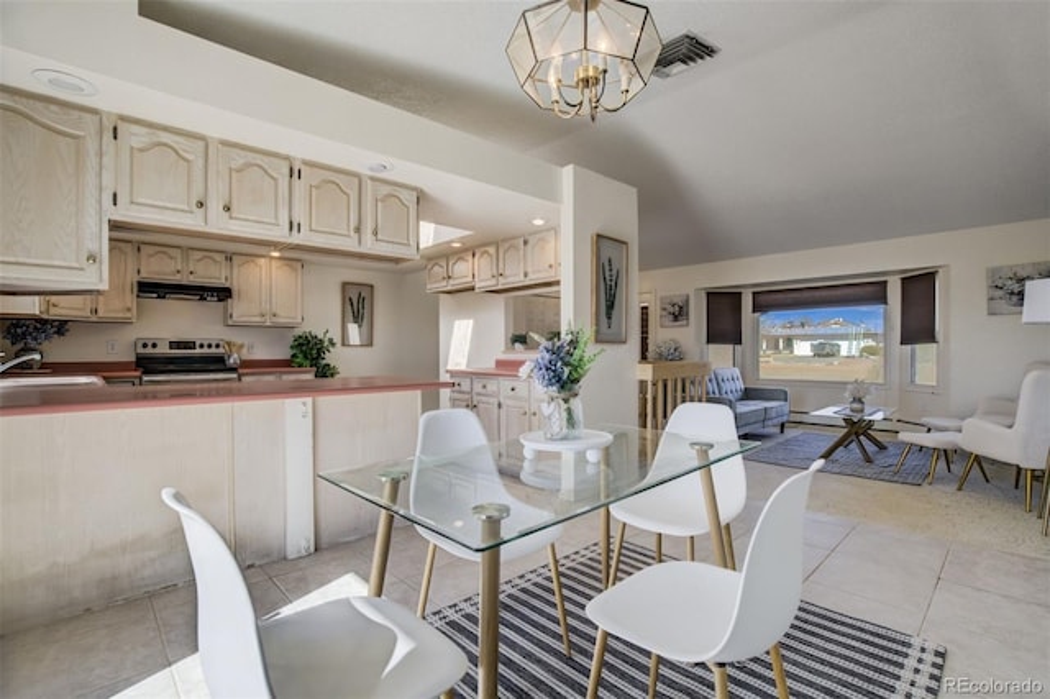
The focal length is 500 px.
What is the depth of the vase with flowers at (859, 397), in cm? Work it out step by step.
Opposite edges: (860, 379), (854, 414)
True span ≈ 34.5 cm
Apparent span = √((860 - 854)² + (414 - 379)²) = 36 px
Depth = focal length · true span / apparent span = 500 · 34.5 / 36 = 479.2 cm
